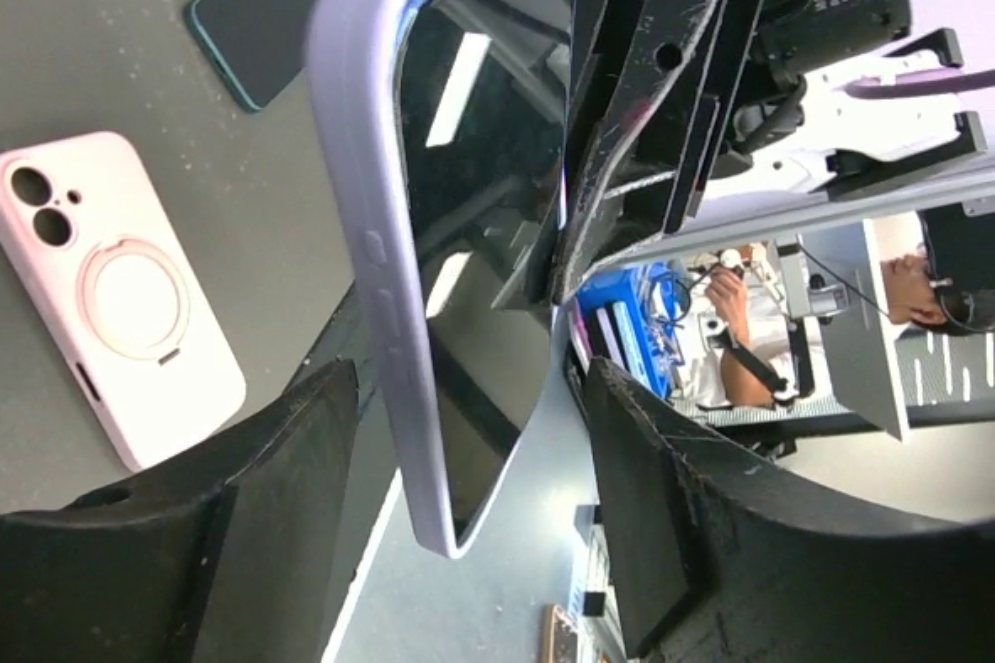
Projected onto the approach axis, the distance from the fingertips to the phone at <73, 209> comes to 12 centimetres.
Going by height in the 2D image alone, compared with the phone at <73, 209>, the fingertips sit lower.
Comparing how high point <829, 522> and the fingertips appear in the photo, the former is lower.
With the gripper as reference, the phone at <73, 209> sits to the left.
